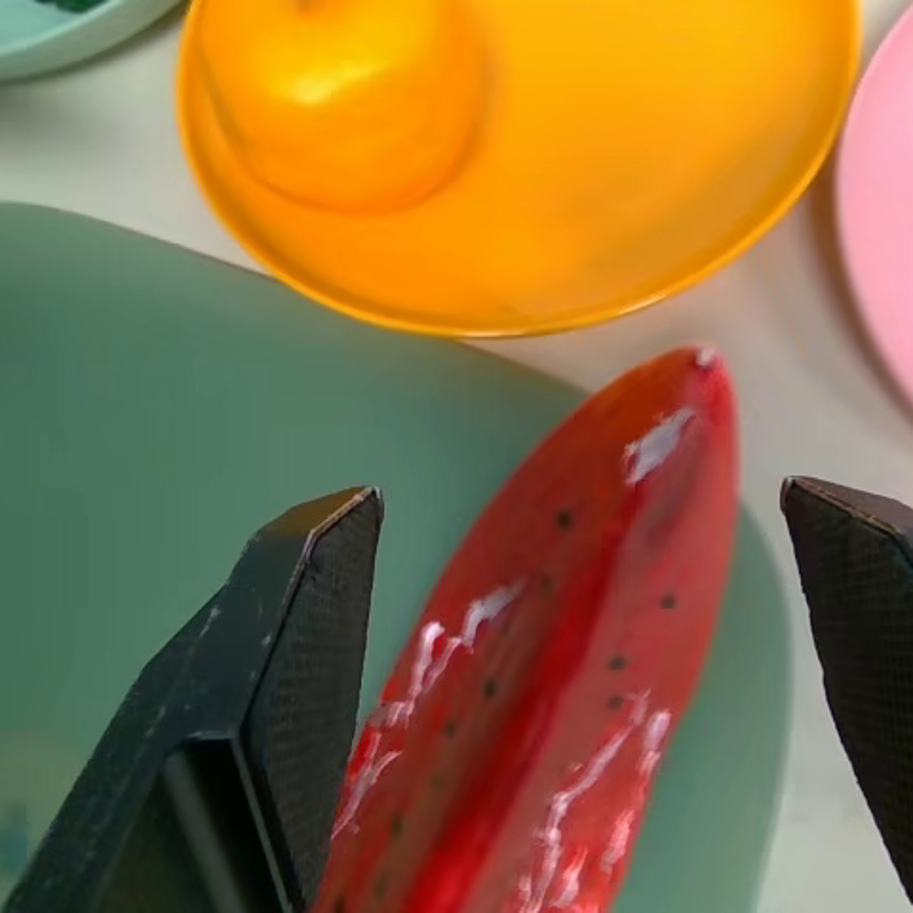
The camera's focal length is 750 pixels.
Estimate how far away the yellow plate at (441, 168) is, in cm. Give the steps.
Real span: about 16.8 cm
Endpoints: (193, 168), (816, 168)
Span in pixels = 816 - 193 = 623 px
Distance from the camera = focal length * real span / span in pixels = 750 * 16.8 / 623 = 20.2 cm
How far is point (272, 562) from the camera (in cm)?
7.4
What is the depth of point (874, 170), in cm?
21.1
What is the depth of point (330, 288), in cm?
20.6
